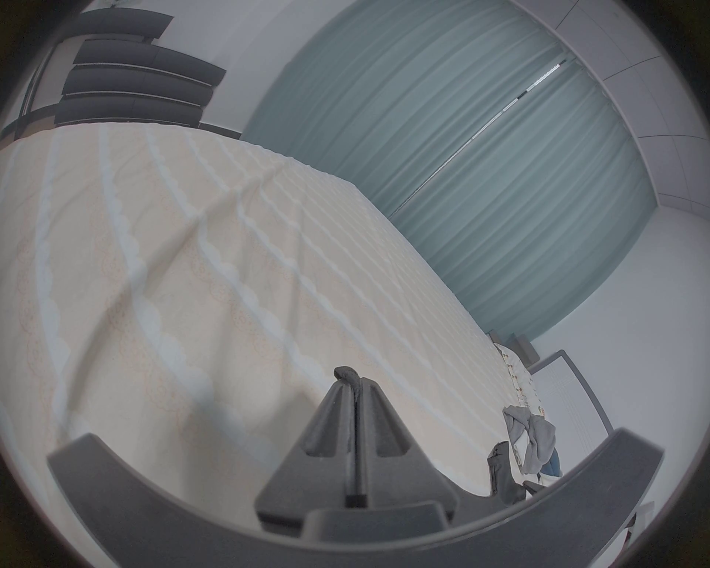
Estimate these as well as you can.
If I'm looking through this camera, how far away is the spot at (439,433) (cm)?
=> Approximately 20.4 centimeters.
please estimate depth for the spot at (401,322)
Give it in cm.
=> Depth: 33.4 centimeters.
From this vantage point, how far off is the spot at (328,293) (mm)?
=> The spot at (328,293) sits about 241 millimeters away.
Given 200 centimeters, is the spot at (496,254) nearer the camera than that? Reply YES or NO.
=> YES
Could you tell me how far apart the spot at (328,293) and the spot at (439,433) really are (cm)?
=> Just about 24.3 centimeters.
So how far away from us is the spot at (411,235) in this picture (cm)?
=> 138.6 centimeters or so.
